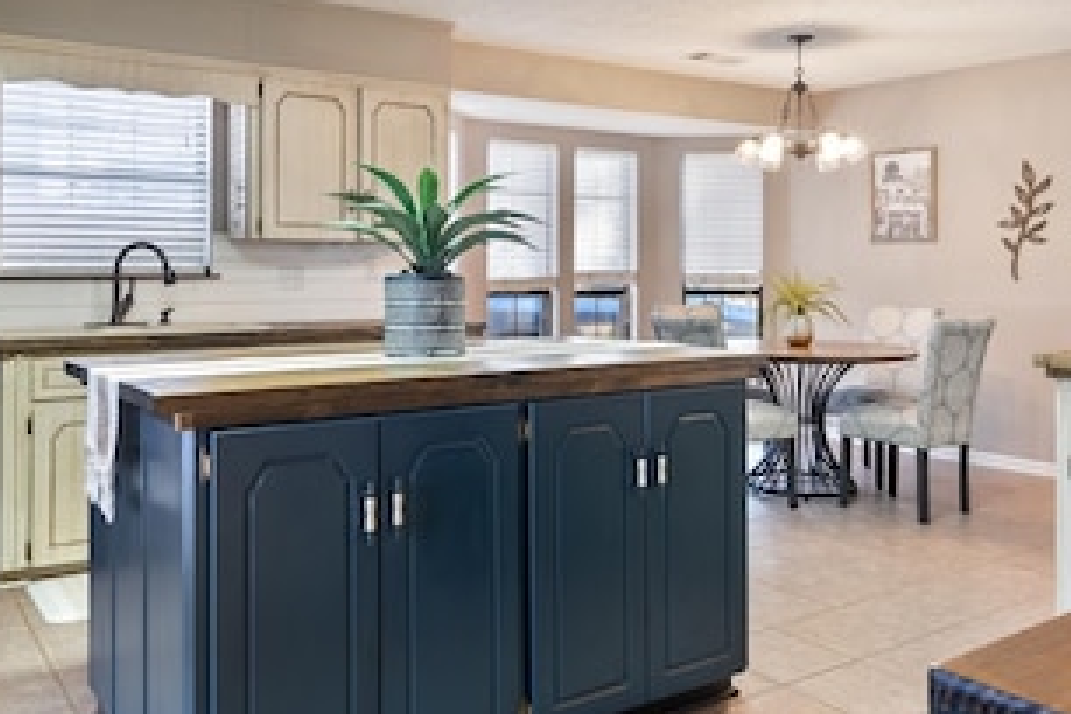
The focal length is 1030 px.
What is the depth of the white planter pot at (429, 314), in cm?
268.6
